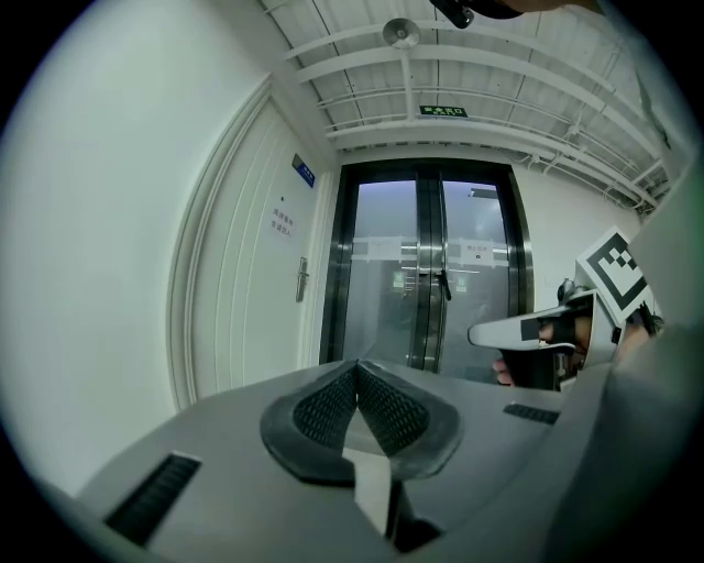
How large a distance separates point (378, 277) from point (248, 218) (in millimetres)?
1148

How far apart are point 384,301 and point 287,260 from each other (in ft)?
2.965

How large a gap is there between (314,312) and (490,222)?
1.819 meters

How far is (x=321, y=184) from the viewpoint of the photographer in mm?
1351

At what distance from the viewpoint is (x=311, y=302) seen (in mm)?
1294

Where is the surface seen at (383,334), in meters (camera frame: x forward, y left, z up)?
(1.461, -0.281, -0.491)

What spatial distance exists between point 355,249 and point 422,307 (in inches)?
32.95

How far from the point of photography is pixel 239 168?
2.035 ft

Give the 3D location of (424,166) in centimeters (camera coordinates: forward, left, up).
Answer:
(145.0, -74.3, 119.5)

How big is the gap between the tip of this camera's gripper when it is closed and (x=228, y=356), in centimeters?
87.6

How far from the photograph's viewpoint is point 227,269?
2.147 ft

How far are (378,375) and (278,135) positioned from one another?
1.295 meters

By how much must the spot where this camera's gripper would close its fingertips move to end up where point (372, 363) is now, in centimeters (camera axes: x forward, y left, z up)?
(-1.2, -0.5, 0.1)

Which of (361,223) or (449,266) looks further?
(361,223)

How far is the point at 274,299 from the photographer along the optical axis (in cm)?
96.7

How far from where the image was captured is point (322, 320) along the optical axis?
1.506m

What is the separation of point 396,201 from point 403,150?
63.2 centimetres

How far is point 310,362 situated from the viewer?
1.289 metres

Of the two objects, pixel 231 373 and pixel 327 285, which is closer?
pixel 231 373

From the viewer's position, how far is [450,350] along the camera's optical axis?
1.247m

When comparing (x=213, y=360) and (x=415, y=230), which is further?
(x=415, y=230)

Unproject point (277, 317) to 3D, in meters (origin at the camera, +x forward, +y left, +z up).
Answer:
(0.997, 0.477, -0.231)

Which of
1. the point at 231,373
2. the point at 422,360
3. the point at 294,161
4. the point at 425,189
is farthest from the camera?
the point at 425,189

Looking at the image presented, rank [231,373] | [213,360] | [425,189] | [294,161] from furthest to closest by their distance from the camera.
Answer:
1. [425,189]
2. [294,161]
3. [231,373]
4. [213,360]

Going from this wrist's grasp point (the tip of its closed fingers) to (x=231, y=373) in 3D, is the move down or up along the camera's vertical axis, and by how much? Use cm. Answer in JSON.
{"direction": "down", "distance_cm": 41.0}

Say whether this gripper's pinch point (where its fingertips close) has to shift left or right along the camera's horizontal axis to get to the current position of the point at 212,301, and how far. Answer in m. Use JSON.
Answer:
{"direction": "left", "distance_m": 0.610}

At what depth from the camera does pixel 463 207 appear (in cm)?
135.5
